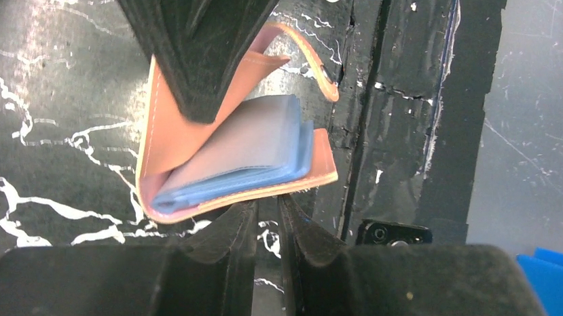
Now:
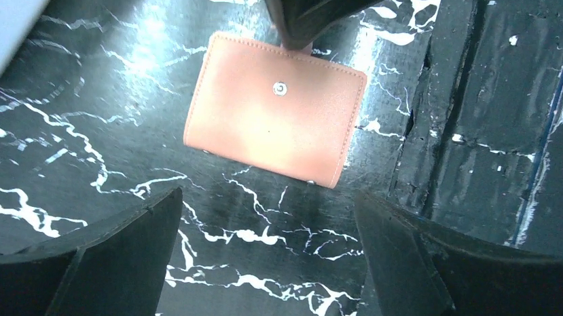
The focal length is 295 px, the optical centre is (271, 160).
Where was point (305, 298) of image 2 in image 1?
[261, 237]
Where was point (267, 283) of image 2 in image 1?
hidden
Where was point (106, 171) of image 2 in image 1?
[32, 120]
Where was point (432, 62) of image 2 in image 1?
[356, 21]
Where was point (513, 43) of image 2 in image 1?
[414, 8]
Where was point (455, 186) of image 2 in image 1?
[379, 126]
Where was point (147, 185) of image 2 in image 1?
[85, 134]
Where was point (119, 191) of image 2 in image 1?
[50, 142]
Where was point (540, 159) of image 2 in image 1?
[437, 102]
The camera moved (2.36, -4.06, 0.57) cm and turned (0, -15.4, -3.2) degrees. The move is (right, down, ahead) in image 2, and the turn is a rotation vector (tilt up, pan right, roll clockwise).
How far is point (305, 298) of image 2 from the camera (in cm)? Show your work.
In image 1: (261, 237)
Lens distortion: small
Without the rotation = (261, 237) rotated by (0, 15.4, 3.2) degrees = (337, 241)
Disparity in y = 241 - 298 = -57 px
Pixels from centre = 241 - 160 = 81 px
Depth = (focal length · move down - pixels from centre · move ahead) / disparity = (295 · (-4.06) - 81 · 0.57) / (-57) = (-1197.7 - 46.17) / (-57) = -1243.87 / (-57) = 21.8 cm
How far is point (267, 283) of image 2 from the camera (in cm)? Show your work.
In image 1: hidden, so can't triangulate
Depth ≈ 21.2 cm
